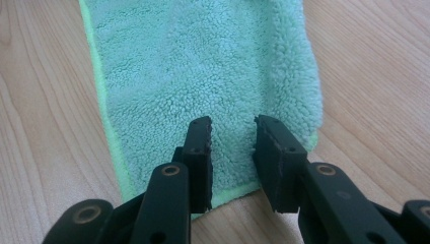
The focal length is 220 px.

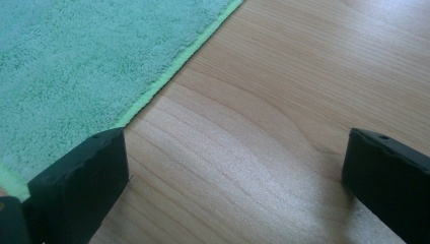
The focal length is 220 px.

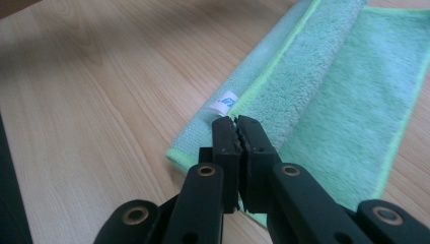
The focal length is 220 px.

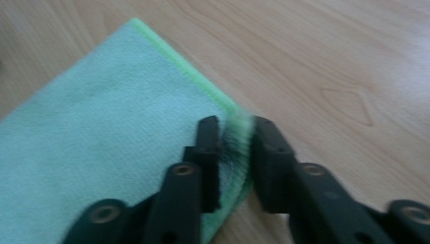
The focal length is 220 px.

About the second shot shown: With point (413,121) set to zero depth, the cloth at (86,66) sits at 24 mm.
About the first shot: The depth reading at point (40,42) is 160 mm.
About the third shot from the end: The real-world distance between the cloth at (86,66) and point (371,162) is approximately 147 mm.
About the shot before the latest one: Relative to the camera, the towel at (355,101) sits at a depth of 181 mm.
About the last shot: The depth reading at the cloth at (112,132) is 97 mm.
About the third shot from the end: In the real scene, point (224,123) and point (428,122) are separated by 98 mm, point to point.
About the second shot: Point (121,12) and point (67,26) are 36 mm apart.
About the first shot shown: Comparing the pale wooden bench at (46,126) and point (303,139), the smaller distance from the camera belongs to point (303,139).
